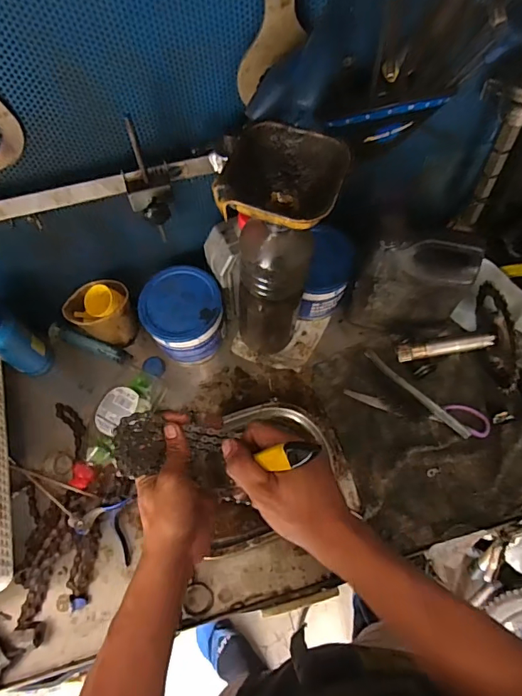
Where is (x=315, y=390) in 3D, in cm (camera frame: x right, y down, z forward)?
(7.5, 5.8, 62.8)

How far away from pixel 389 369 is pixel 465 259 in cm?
18.1

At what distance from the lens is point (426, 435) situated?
1.928 feet

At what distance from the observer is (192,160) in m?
0.46

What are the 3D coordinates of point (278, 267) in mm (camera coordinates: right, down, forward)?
(17, -79, 450)

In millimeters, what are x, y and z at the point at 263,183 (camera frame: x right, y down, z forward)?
(2, -146, 404)

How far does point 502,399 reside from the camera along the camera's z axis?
595 millimetres

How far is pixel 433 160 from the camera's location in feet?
1.93

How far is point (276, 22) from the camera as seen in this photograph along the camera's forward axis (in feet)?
1.20

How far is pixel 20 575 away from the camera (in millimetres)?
537

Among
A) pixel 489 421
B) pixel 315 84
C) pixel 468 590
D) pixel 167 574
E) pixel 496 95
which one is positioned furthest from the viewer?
pixel 468 590

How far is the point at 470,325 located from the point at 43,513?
2.022 feet

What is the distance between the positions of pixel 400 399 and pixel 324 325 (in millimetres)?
149

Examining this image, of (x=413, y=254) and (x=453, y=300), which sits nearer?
(x=413, y=254)

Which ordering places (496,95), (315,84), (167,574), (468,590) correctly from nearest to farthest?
(315,84), (167,574), (496,95), (468,590)

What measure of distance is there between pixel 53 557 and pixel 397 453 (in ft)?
1.42

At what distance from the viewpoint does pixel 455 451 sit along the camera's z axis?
1.883 feet

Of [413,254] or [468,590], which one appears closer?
[413,254]

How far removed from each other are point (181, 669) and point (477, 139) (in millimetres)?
1311

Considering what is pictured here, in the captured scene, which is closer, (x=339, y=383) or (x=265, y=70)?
(x=265, y=70)

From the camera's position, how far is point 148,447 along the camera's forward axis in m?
0.45

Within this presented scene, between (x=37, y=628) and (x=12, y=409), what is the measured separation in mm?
273

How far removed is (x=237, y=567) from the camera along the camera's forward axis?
535 mm
